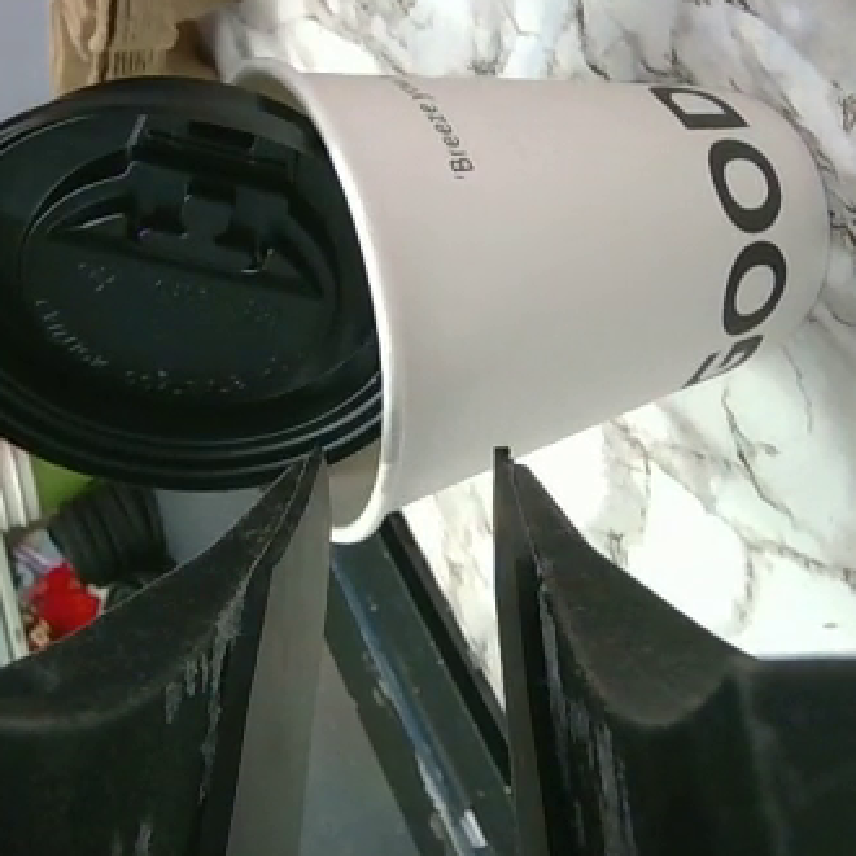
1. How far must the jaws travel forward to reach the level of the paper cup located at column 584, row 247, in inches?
1.7 inches
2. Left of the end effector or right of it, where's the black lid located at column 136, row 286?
Left
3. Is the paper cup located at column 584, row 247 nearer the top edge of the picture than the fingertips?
Yes
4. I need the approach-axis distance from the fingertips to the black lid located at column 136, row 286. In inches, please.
1.6 inches
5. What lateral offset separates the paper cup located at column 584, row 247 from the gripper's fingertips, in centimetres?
Right by 2.9 centimetres
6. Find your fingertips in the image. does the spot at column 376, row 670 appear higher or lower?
Lower
